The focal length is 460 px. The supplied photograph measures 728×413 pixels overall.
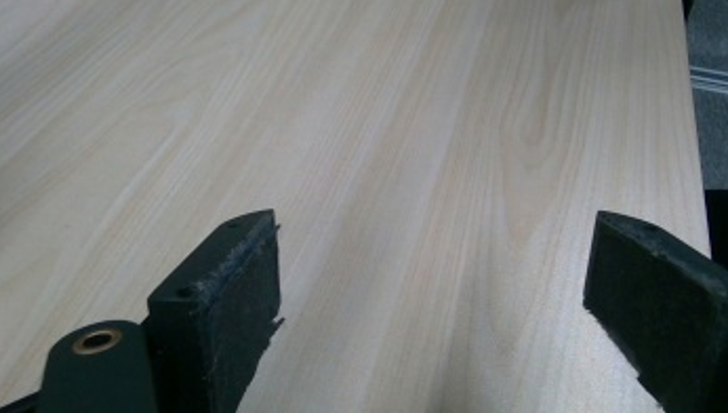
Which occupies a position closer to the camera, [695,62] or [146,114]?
[146,114]

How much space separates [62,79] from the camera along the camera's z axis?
24.6 centimetres

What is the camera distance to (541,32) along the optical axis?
0.808 ft

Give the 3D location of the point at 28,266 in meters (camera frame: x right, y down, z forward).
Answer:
(-0.126, 0.023, 0.179)

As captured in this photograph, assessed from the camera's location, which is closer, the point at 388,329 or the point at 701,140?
the point at 388,329

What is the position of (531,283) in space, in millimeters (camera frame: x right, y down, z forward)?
(60, 28, 160)

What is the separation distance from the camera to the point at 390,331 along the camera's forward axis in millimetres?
154

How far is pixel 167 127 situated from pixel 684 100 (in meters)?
0.247

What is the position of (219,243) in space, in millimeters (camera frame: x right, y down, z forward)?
(-26, 7, 86)

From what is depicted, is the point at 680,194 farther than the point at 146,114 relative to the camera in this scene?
No

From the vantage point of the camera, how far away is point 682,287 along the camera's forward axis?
70mm

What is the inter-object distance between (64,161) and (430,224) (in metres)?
0.164

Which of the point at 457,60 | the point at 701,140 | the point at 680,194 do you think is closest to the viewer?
the point at 680,194

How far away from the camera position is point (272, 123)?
0.710 ft

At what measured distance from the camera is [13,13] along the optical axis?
0.936 ft

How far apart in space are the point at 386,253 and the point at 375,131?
0.064 m

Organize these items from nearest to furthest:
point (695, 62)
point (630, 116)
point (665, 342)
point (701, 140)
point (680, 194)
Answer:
1. point (665, 342)
2. point (680, 194)
3. point (630, 116)
4. point (701, 140)
5. point (695, 62)

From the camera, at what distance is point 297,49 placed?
0.250 meters

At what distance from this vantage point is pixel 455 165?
195 mm

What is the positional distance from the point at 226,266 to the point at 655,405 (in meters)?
0.135

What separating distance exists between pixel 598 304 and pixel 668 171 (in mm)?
127

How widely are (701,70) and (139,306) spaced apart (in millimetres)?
1390

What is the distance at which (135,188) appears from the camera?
19.8 centimetres
